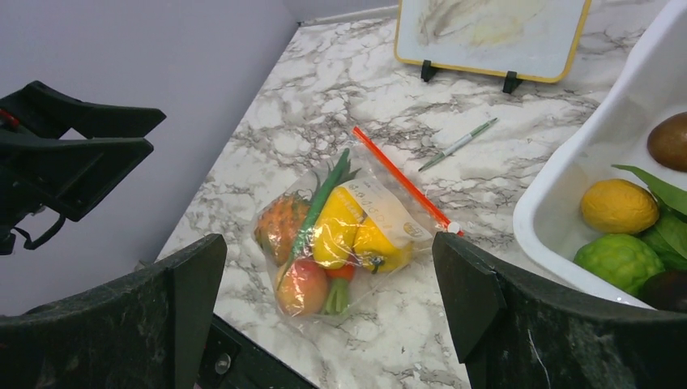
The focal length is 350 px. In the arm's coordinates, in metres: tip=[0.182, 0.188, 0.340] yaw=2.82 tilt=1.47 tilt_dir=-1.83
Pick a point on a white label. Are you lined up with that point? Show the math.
White label: pixel (382, 207)
Going straight down, the gripper lands at: (477, 352)
Error right in the picture ~ -0.072 m
Error up in the picture ~ 0.174 m
Picture right, in the arm's axes = (cos(yaw), sin(yaw)) = (cos(2.82), sin(2.82)) = (-0.949, 0.316)
Picture up, in the arm's axes = (-sin(yaw), cos(yaw)) = (-0.316, -0.949)
Move = error right * picture right + error up * picture up = -0.072 * (-0.949, 0.316) + 0.174 * (-0.316, -0.949) = (0.013, -0.188) m
Target = tip + move = (0.182, 0.188) + (0.013, -0.188) = (0.195, 0.000) m
Distance to move = sqrt(0.013**2 + (-0.188)**2) = 0.188 m
Lined up (within 0.02 m)? 0.188 >= 0.02, so no
